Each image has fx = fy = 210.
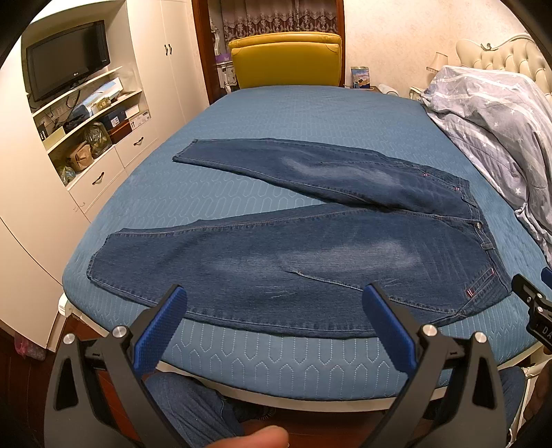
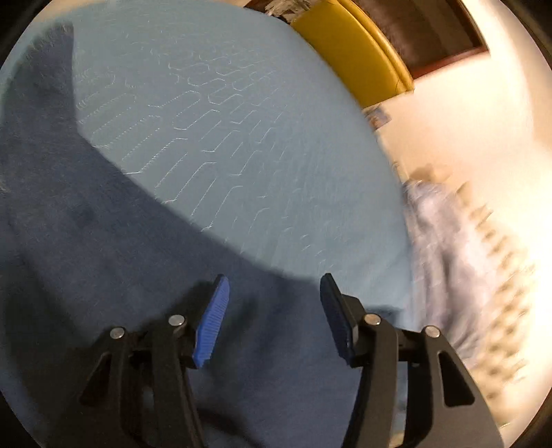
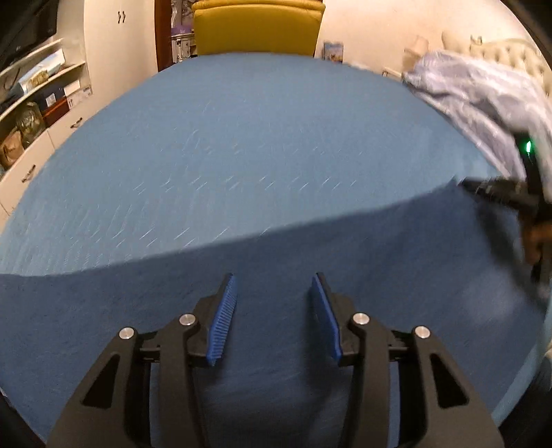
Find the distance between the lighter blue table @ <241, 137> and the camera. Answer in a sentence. The distance between the lens and the lighter blue table @ <241, 137> is 22.5 centimeters.
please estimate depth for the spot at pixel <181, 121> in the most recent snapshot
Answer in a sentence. The depth of the spot at pixel <181, 121> in the most recent snapshot is 25.2 centimeters.
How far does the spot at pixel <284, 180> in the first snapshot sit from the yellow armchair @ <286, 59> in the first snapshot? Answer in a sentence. The distance from the yellow armchair @ <286, 59> in the first snapshot to the spot at pixel <284, 180> in the first snapshot is 139.0 centimeters.
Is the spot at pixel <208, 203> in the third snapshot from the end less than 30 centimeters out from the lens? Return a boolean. false
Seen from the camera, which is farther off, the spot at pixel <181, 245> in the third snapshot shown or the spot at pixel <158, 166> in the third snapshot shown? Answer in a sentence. Of the pair the spot at pixel <181, 245> in the third snapshot shown and the spot at pixel <158, 166> in the third snapshot shown, the one farther out is the spot at pixel <158, 166> in the third snapshot shown.
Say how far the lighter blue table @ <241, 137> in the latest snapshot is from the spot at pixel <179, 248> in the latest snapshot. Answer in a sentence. The distance of the lighter blue table @ <241, 137> in the latest snapshot from the spot at pixel <179, 248> in the latest snapshot is about 15.1 centimeters.
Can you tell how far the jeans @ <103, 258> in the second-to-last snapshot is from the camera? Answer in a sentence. As far as I can tell, the jeans @ <103, 258> in the second-to-last snapshot is 8.9 centimeters from the camera.
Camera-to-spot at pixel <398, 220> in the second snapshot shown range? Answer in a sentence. The picture puts the spot at pixel <398, 220> in the second snapshot shown at a depth of 79.5 centimeters.
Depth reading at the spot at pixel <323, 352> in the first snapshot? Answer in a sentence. From the lens, the spot at pixel <323, 352> in the first snapshot is about 25.0 centimeters away.
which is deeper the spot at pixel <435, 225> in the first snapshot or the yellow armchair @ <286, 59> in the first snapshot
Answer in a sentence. Seen from the camera, of the spot at pixel <435, 225> in the first snapshot and the yellow armchair @ <286, 59> in the first snapshot the further one is the yellow armchair @ <286, 59> in the first snapshot.
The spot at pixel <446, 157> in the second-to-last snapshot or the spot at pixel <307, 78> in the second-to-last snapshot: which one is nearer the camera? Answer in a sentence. Of the spot at pixel <446, 157> in the second-to-last snapshot and the spot at pixel <307, 78> in the second-to-last snapshot, the shallower in depth is the spot at pixel <307, 78> in the second-to-last snapshot.
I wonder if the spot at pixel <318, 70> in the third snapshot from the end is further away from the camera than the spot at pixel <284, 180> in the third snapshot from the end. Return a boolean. true
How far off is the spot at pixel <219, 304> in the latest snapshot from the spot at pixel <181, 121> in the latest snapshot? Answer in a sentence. Between the spot at pixel <181, 121> in the latest snapshot and the spot at pixel <219, 304> in the latest snapshot, the distance is 26.8 centimeters.
